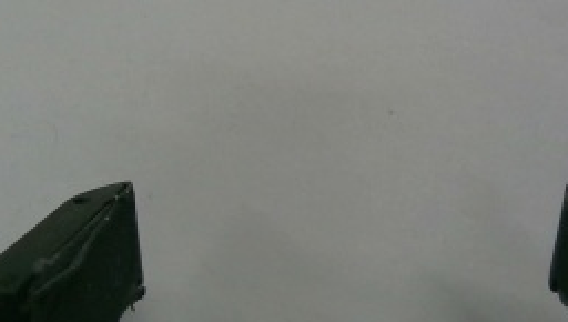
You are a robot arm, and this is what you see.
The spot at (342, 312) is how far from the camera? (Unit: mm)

I'd say 122 mm.

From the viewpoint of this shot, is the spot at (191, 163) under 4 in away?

no

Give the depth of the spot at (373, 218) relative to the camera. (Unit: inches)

The spot at (373, 218) sits about 5.3 in away.

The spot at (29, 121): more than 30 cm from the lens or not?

no

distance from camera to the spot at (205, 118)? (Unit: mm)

About 152 mm from the camera.

